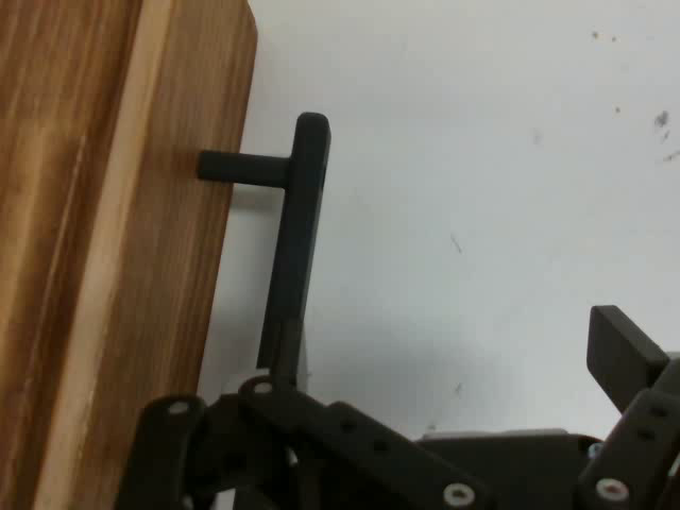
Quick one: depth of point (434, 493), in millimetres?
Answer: I'd say 93mm.
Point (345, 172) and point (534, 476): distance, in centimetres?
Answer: They're about 24.7cm apart.
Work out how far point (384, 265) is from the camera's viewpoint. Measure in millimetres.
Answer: Roughly 324mm.
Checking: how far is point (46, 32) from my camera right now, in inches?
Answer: Approximately 8.8in.
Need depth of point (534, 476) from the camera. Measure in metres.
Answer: Estimated at 0.106m.
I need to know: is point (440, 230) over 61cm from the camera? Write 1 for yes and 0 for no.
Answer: 0
